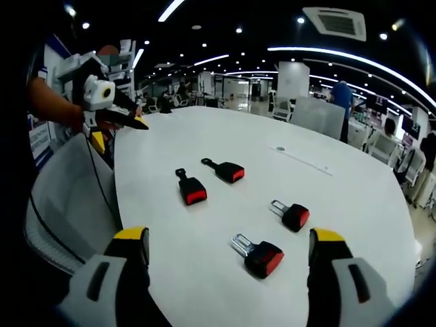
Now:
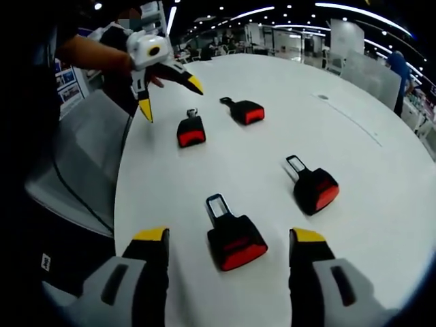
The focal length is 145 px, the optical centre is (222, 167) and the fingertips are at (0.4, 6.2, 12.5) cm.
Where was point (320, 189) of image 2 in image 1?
[298, 214]
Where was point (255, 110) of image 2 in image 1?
[238, 171]
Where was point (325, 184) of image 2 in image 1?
[300, 211]
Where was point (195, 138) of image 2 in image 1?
[199, 197]
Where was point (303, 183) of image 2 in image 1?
[286, 215]
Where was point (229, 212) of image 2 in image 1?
[251, 242]
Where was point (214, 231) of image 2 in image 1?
[250, 254]
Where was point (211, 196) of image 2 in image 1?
[235, 236]
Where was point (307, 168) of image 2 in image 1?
[286, 206]
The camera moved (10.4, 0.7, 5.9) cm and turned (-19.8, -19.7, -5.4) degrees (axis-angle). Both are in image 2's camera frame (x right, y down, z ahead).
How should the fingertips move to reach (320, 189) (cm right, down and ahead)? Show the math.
Same point in image 1: (298, 214)
Lens distortion: large, but it mostly cancels out here
Without the rotation = (298, 214) rotated by (19.8, 19.7, 5.4) degrees = (366, 179)
Parallax in x = 366 − 320 = 46 px
Pixels from centre = 366 − 222 = 144 px
Depth = (focal length × move right − pixels from centre × move ahead) ÷ parallax = (145 × 10.4 − 144 × 5.9) ÷ 46 = (1508 − 849.6) ÷ 46 = 658.4 ÷ 46 = 14.3 cm
Right of the camera ≈ 11.7 cm
Down from the camera ≈ 2.6 cm
Offset = (right, down, depth) − fingertips = (11.7, 2.6, 14.3) − (0.4, 6.2, 12.5) = (11.3, -3.6, 1.8) cm
Is that point where the fingertips would close? no
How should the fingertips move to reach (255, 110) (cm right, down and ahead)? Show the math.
Same point in image 1: (238, 171)
Lens distortion: small
Without the rotation = (238, 171) rotated by (19.8, 19.7, 5.4) degrees = (298, 121)
Parallax in x = 298 − 255 = 43 px
Pixels from centre = 298 − 222 = 76 px
Depth = (focal length × move right − pixels from centre × move ahead) ÷ parallax = (145 × 10.4 − 76 × 5.9) ÷ 43 = (1508 − 448.4) ÷ 43 = 1059.6 ÷ 43 = 24.6 cm
Right of the camera ≈ 6.0 cm
Down from the camera ≈ -10.5 cm
Offset = (right, down, depth) − fingertips = (6.0, -10.5, 24.6) − (0.4, 6.2, 12.5) = (5.6, -16.7, 12.1) cm
Is that point where the fingertips would close? no
